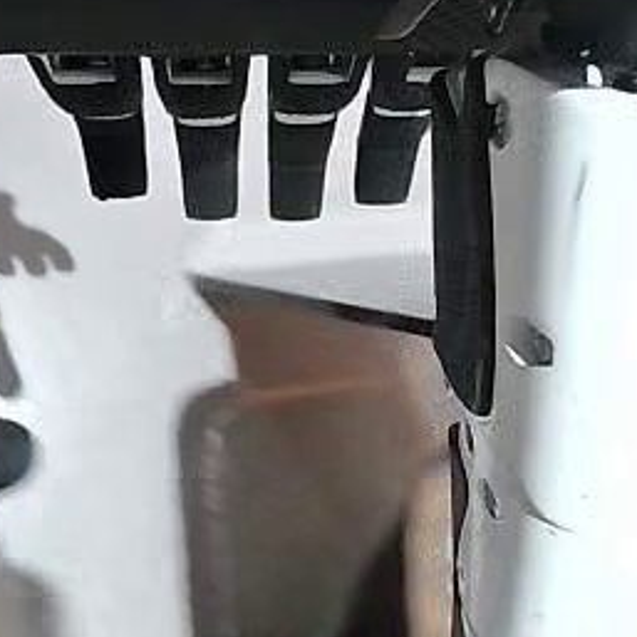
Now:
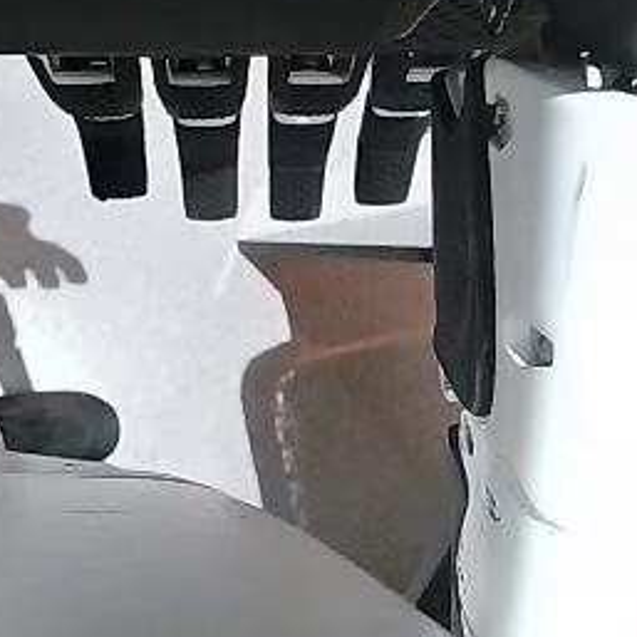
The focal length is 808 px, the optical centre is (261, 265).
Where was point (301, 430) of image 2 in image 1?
[233, 470]
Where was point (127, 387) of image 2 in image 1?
[59, 411]
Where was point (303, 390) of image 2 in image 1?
[240, 431]
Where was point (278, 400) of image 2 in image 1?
[213, 439]
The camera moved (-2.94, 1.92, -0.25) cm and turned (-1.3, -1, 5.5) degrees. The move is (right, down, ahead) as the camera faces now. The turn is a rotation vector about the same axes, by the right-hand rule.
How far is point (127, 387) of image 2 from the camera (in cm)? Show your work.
Match in image 1: (59, 411)
Lens distortion: small
Without the rotation = (59, 411) rotated by (1.3, 1, -5.5) degrees = (89, 409)
Parallax in x = 89 - 127 = -38 px
Pixels from centre = 89 - 261 = -172 px
Depth = (focal length * move right - pixels from centre * move ahead) / parallax = (808 * (-2.94) - (-172) * (-0.25)) / (-38) = (-2375.52 - 43) / (-38) = -2418.52 / (-38) = 63.6 cm
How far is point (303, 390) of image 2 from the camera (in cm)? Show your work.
Match in image 1: (240, 431)
Lens distortion: small
Without the rotation = (240, 431) rotated by (1.3, 1, -5.5) degrees = (269, 413)
Parallax in x = 269 - 303 = -34 px
Pixels from centre = 269 - 261 = 8 px
Depth = (focal length * move right - pixels from centre * move ahead) / parallax = (808 * (-2.94) - 8 * (-0.25)) / (-34) = (-2375.52 - (-2)) / (-34) = -2373.52 / (-34) = 69.8 cm
